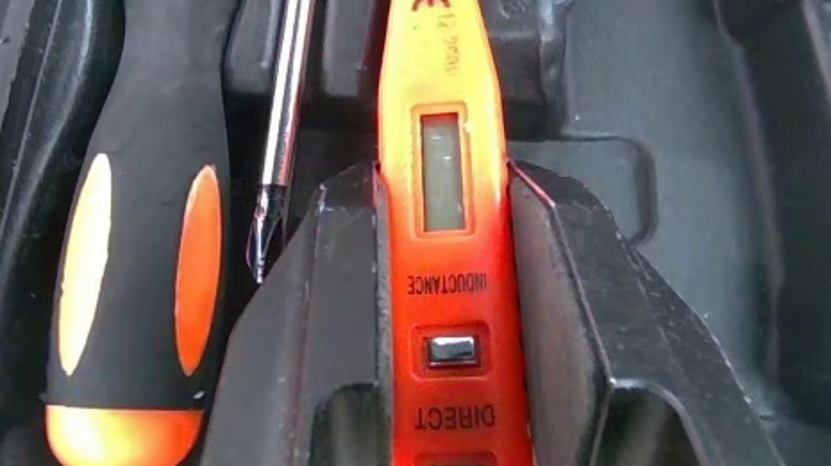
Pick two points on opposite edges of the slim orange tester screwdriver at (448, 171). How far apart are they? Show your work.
Physical size ≈ 1.6 cm
Edges: (381, 175), (506, 169)
Apparent size = sqrt((506 - 381)^2 + (175 - 169)^2) = 125 px
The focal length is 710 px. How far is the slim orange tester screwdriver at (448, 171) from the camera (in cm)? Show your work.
Depth = focal length * physical size / apparent size = 710 * 1.6 / 125 = 9.1 cm
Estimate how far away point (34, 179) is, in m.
0.103
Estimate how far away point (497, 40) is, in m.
0.110
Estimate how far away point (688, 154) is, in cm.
12.1
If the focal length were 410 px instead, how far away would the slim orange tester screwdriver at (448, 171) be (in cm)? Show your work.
Depth = focal length * physical size / apparent size = 410 * 1.6 / 125 = 5.2 cm
